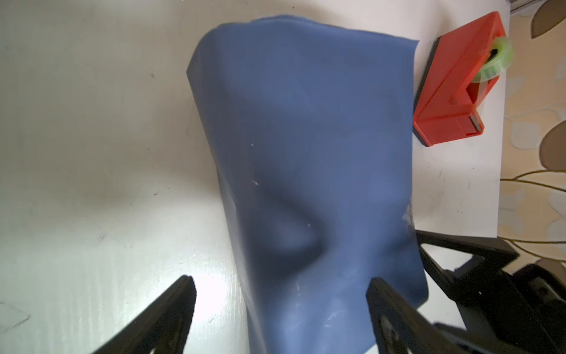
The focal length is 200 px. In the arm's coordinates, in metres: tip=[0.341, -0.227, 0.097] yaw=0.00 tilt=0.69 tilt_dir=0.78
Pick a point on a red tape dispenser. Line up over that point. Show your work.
Red tape dispenser: at (470, 57)
Going straight down, the gripper lands at: (229, 241)
Error right in the picture ≈ 0.286 m
Error up in the picture ≈ 0.192 m
Picture right, in the arm's axes = (cos(yaw), sin(yaw)) = (cos(0.00), sin(0.00)) = (1.000, 0.000)
Picture up, in the arm's axes = (-sin(yaw), cos(yaw)) = (0.000, 1.000)
Move = error right × picture right + error up × picture up = 0.286 × (1.000, 0.000) + 0.192 × (0.000, 1.000) = (0.286, 0.192) m
New position = tip + move = (0.341, -0.227) + (0.286, 0.192) = (0.627, -0.035) m
Distance to move = √(0.286² + 0.192²) = 0.344 m
Lined up to begin with (within 0.02 m)? 0.344 ≥ 0.02, so no
